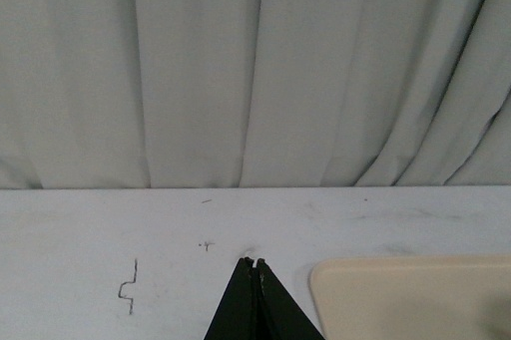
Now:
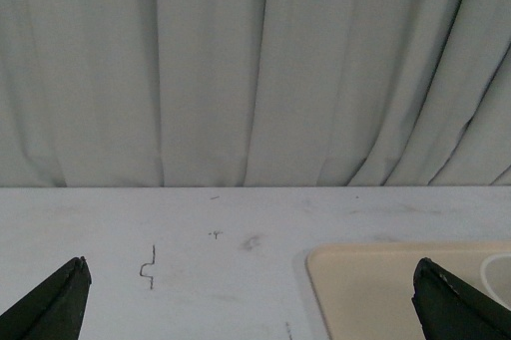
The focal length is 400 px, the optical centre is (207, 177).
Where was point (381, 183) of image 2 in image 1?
[393, 183]
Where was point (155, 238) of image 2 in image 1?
[138, 250]
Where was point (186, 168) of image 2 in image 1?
[174, 168]
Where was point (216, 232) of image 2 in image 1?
[206, 243]
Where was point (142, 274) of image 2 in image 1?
[120, 296]
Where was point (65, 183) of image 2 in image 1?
[40, 185]
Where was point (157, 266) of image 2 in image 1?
[138, 285]
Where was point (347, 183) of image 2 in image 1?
[355, 183]
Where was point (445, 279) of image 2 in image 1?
on the gripper
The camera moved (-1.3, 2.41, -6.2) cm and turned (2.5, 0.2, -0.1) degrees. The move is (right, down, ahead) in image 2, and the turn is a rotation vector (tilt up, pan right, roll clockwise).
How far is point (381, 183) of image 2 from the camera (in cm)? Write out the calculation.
In image 1: (393, 183)
Lens distortion: small
Without the rotation = (393, 183) rotated by (-2.5, -0.2, 0.1) degrees = (392, 201)
Disparity in y = 201 - 183 = 18 px
Pixels from centre = 201 - 177 = 24 px
Depth = (focal length * move down - pixels from centre * move ahead) / disparity = (400 * 2.41 - 24 * (-6.2)) / 18 = (964 - (-148.8)) / 18 = 1112.8 / 18 = 61.8 cm
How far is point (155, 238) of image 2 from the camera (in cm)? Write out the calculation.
In image 1: (138, 250)
Lens distortion: small
Without the rotation = (138, 250) rotated by (-2.5, -0.2, 0.1) degrees = (136, 268)
Disparity in y = 268 - 238 = 30 px
Pixels from centre = 268 - 177 = 91 px
Depth = (focal length * move down - pixels from centre * move ahead) / disparity = (400 * 2.41 - 91 * (-6.2)) / 30 = (964 - (-564.2)) / 30 = 1528.2 / 30 = 50.9 cm
